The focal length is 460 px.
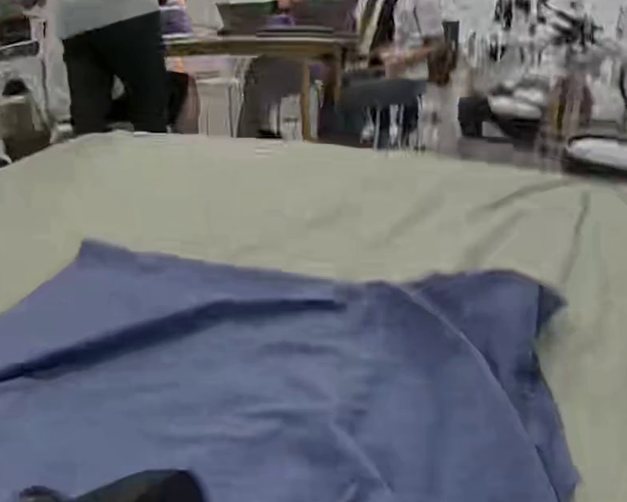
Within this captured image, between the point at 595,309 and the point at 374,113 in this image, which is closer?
the point at 595,309

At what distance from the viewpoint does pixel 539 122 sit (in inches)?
132.77

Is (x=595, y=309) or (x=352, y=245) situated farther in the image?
(x=352, y=245)

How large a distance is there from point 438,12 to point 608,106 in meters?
3.37

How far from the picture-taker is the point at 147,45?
1553 millimetres

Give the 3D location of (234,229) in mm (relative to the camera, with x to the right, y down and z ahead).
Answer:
(-121, -33, 699)

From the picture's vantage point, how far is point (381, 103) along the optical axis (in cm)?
226.9

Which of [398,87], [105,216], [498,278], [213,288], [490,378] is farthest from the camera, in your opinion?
[398,87]

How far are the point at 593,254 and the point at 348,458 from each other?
1.730 ft

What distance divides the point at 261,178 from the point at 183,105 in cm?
134.8

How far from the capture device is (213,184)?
90.6cm

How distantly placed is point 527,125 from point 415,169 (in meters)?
2.93

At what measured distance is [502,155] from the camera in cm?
313.0

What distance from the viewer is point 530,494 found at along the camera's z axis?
25.8 cm

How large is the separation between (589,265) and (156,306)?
1.911ft

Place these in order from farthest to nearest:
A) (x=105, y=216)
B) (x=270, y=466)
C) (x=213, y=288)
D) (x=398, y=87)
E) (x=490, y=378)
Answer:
(x=398, y=87) > (x=105, y=216) > (x=213, y=288) > (x=490, y=378) > (x=270, y=466)

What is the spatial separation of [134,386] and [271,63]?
2435mm

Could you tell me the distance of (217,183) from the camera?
0.91 metres

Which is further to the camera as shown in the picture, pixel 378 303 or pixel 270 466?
pixel 378 303

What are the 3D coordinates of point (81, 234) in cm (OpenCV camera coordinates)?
(-38.3, -2.8, 70.5)

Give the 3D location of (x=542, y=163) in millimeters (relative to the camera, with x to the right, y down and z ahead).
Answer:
(1644, -660, 2997)

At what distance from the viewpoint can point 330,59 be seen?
2.40 m

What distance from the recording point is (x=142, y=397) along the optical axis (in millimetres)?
379
